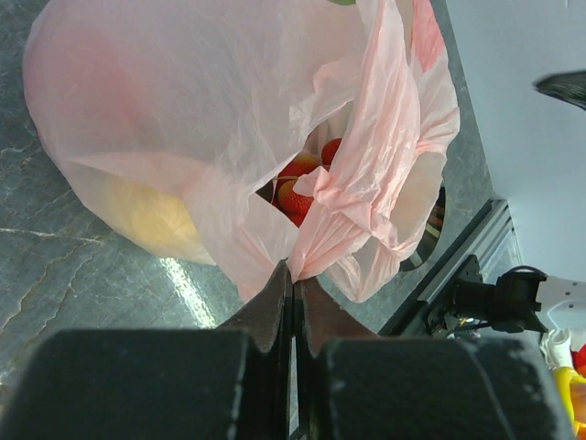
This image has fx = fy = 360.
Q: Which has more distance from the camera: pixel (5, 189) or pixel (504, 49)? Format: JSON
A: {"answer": "pixel (504, 49)"}
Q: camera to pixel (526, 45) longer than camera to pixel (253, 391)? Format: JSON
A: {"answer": true}
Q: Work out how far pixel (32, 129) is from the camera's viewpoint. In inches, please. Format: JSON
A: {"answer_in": 10.3}
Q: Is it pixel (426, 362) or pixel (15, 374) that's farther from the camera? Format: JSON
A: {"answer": "pixel (15, 374)"}
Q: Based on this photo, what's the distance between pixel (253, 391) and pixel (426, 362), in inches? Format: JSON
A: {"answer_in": 0.8}
